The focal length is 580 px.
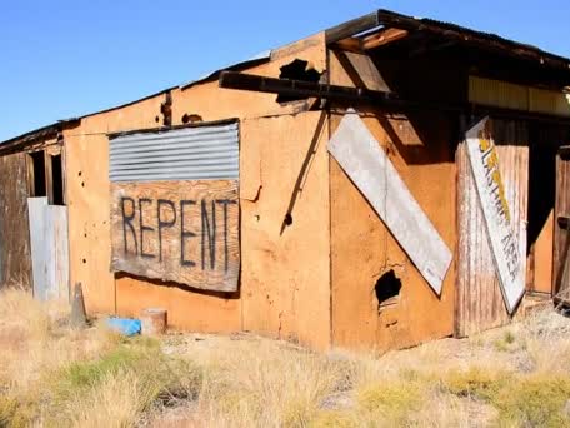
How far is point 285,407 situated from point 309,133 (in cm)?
300

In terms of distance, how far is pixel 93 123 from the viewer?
31.8 feet

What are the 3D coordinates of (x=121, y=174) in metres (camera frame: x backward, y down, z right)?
(-8.99, -0.62, -2.56)

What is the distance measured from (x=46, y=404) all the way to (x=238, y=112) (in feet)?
13.0

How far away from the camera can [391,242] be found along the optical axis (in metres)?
6.86

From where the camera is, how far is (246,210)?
7.15 metres

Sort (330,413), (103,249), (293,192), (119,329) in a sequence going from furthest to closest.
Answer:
1. (103,249)
2. (119,329)
3. (293,192)
4. (330,413)

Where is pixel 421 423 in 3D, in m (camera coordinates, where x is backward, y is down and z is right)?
(-4.17, 1.51, 0.99)

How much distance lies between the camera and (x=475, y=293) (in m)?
7.88

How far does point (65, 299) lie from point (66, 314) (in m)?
1.05

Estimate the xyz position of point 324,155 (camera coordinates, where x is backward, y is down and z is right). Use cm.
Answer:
(-617, -62, 42)

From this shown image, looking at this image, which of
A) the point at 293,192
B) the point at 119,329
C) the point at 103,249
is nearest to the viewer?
the point at 293,192

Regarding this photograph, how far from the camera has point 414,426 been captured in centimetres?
408

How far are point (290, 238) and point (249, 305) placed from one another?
1159mm

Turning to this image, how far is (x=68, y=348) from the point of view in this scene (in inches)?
280

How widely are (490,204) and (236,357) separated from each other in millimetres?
4264

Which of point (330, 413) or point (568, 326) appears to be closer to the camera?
point (330, 413)

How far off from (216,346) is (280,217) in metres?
1.73

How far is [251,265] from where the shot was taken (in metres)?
7.11

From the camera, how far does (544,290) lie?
9.86 m

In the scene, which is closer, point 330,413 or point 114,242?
point 330,413

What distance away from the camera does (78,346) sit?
7304 millimetres
